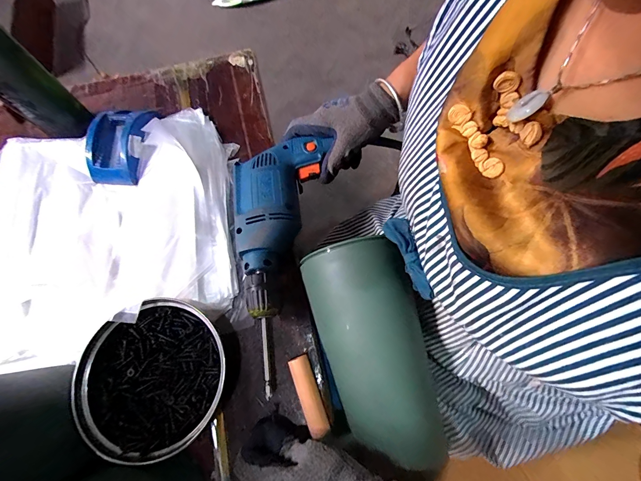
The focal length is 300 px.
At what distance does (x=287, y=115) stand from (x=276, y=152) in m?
0.999

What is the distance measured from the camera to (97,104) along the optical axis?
0.541 meters

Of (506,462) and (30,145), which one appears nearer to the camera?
(506,462)

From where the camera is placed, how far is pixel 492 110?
0.610ft

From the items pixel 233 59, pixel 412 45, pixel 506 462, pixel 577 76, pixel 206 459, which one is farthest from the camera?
pixel 412 45

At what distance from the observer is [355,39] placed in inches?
62.69

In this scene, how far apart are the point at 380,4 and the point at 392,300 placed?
6.314 ft

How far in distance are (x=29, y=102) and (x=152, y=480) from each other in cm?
51.2

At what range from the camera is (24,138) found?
1.491ft

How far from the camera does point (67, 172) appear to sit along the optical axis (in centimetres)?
44.7

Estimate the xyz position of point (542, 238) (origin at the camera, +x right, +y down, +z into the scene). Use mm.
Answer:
(116, -1, 159)

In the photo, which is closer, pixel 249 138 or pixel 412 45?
pixel 249 138

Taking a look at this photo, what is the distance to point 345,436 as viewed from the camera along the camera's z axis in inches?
12.90

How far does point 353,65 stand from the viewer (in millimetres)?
1530

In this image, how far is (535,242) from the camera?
0.161 metres

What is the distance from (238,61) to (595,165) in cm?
55.7

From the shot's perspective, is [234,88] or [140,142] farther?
[234,88]

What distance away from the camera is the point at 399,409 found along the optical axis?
1.025 feet

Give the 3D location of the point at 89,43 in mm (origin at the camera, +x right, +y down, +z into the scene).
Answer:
(-1081, -919, 1424)

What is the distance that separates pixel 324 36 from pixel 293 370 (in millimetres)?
1732

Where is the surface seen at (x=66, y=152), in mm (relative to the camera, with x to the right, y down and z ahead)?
(-373, -129, 448)

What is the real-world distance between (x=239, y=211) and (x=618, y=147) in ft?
1.087

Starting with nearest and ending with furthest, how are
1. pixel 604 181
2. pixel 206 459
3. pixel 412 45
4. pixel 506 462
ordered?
pixel 604 181
pixel 206 459
pixel 506 462
pixel 412 45
